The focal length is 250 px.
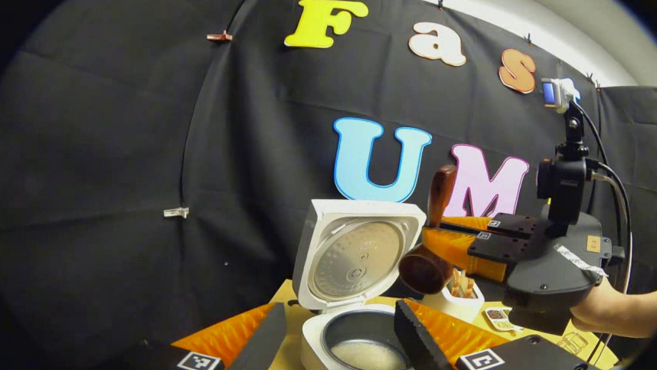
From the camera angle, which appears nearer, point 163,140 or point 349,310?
point 349,310

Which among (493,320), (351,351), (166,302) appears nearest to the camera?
(351,351)

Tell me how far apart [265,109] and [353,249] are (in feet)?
2.002

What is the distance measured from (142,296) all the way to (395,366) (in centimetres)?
76.5

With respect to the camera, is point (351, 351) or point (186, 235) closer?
point (351, 351)

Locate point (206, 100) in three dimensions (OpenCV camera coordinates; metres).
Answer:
(-0.432, -0.341, 0.746)

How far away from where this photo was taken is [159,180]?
2.102 ft

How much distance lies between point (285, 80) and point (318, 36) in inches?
9.44

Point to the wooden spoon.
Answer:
(426, 267)

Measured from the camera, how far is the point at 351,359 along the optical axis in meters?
0.355

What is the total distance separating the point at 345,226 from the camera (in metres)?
0.356

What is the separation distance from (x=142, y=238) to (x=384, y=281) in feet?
2.300

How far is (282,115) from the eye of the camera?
2.533 feet

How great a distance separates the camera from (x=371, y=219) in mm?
376

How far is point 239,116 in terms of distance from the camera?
76.9cm

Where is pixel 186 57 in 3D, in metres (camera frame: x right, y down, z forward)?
(-0.478, -0.490, 0.620)

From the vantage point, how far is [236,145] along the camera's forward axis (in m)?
0.780

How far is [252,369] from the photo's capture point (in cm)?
7.6

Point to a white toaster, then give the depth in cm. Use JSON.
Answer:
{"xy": [462, 300], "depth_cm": 47.9}
